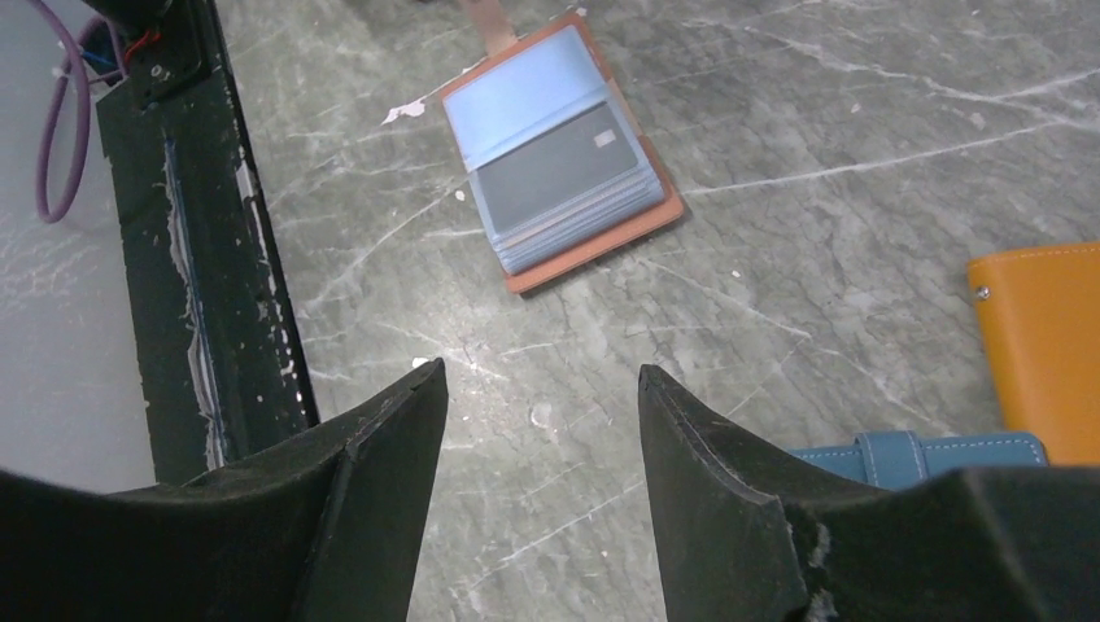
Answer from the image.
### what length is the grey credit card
8.5 cm

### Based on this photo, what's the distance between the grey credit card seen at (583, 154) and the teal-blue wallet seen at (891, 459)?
20.6 cm

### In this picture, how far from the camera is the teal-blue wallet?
22.3 cm

